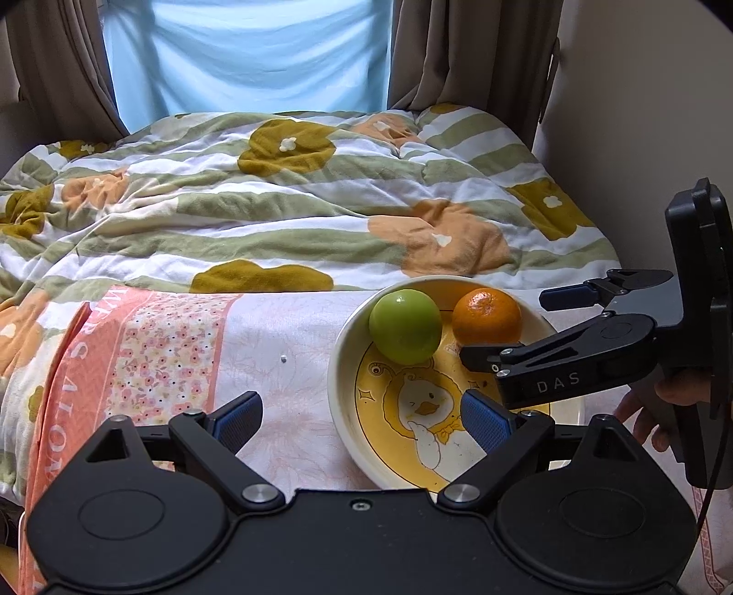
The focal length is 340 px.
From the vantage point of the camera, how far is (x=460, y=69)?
854 mm

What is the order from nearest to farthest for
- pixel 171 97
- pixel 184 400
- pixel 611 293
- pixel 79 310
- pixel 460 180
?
pixel 611 293
pixel 184 400
pixel 79 310
pixel 460 180
pixel 171 97

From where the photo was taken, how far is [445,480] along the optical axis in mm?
213

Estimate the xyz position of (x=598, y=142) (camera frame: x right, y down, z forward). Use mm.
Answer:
(768, -570, 797)

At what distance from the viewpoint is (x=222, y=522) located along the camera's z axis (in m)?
0.050

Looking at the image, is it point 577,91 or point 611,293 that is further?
point 577,91

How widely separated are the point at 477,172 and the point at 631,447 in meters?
0.799

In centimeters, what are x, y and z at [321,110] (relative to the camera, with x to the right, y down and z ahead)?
(-16.1, -84.7, 119.7)

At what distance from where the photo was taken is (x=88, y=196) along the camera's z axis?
663 millimetres

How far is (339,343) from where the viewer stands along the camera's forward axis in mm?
242

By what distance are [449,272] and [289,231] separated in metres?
0.306

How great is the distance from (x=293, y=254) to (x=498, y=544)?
23.32 inches

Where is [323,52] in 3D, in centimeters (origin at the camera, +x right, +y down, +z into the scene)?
(-14.8, -103.1, 102.4)

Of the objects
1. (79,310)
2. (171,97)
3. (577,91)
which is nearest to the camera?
(79,310)

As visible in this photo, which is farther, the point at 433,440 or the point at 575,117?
the point at 575,117

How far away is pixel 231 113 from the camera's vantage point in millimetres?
857

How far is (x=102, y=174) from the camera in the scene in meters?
0.740

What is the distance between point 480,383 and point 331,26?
4.457ft

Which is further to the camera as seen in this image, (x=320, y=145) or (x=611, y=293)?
(x=320, y=145)

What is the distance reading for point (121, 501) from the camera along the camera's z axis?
1.91 inches

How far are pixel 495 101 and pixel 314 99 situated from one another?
71.7 cm

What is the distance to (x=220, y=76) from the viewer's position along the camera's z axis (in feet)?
3.353

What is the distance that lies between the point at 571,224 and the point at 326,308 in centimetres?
67.8
